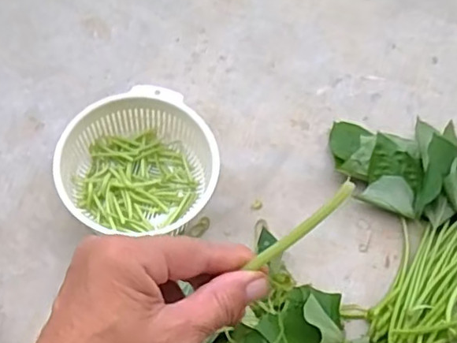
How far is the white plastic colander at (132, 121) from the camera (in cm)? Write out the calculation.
Endpoints: (52, 162), (220, 162)
True size ~ 23.0 cm
Size in pixels = 220 - 52 = 168 px
Focal length ~ 590 px
Distance = focal length * true size / size in pixels = 590 * 23.0 / 168 = 80.8 cm
